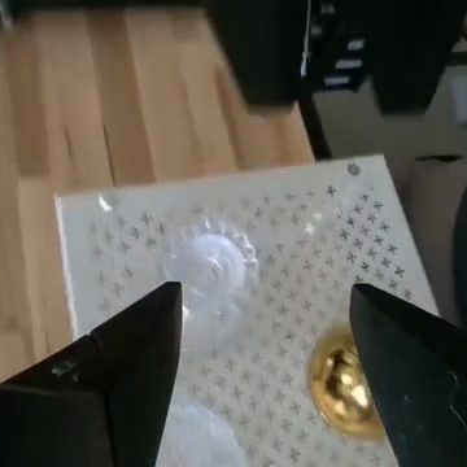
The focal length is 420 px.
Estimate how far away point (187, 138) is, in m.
0.47
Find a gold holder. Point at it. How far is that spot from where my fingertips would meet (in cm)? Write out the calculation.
Where the fingertips would meet: pixel (270, 310), depth ≈ 11.0 cm
Gold holder: pixel (339, 388), depth ≈ 24.3 cm
Forward = object depth - fingertip depth = 24.3 - 11.0 = 13.3 cm
Right of the fingertips ≈ 5.3 cm
Down from the fingertips ≈ 6.9 cm
Straight-line distance = sqrt(forward^2 + right^2 + down^2) = sqrt(13.3^2 + 5.3^2 + 6.9^2) = 15.9 cm
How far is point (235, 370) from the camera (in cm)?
24.7
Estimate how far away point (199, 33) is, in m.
0.52
